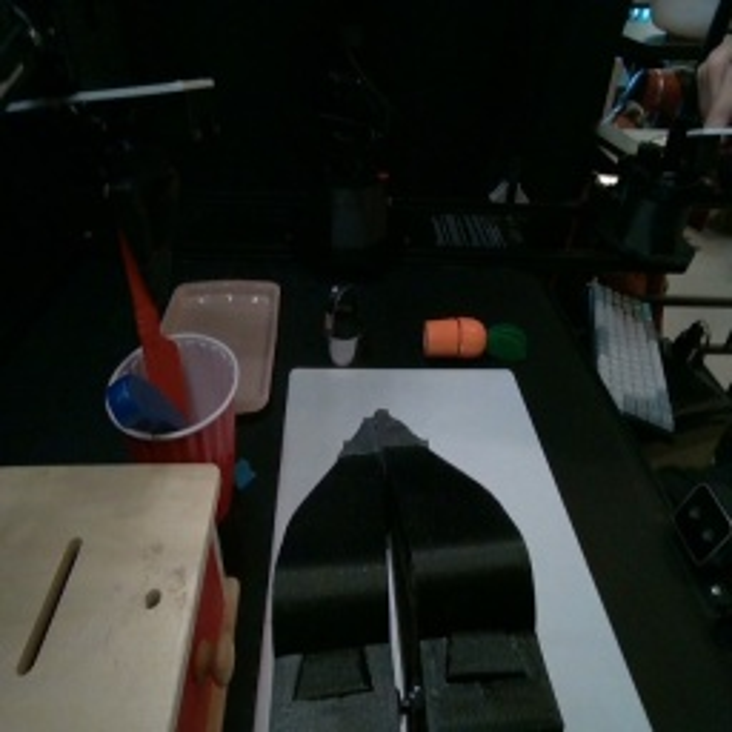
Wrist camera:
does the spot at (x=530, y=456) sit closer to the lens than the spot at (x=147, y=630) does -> no
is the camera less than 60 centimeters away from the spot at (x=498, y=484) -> yes
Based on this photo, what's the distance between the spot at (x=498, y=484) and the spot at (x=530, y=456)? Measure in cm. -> 5.3
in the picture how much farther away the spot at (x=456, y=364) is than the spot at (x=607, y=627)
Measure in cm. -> 21.9
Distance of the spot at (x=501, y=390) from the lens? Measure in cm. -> 54.0
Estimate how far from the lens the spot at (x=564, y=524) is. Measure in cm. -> 41.3
